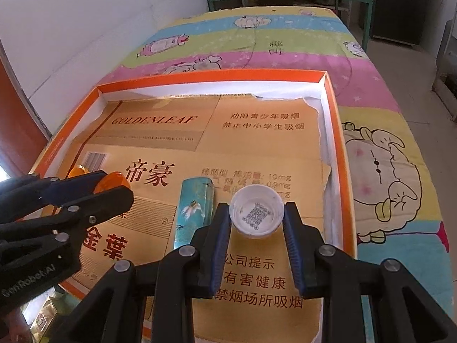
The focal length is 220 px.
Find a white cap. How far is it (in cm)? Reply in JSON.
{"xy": [255, 208], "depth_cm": 12.0}
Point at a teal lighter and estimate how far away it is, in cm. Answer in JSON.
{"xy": [198, 190], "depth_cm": 14.0}
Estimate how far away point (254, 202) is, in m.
0.12
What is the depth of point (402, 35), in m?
1.54
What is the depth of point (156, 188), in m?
0.16
